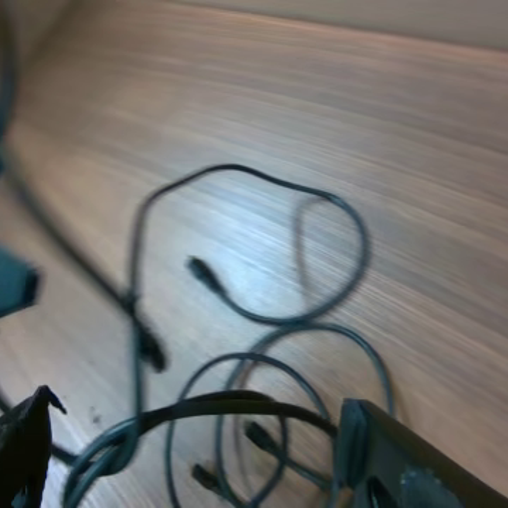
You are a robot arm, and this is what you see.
Moving straight along its axis, the tool tip reaches the level of the black plug at <198, 267> after 0.354 m.
The left/right displacement of the black plug at <198, 267> relative to the tool tip is 0.006 m to the left.
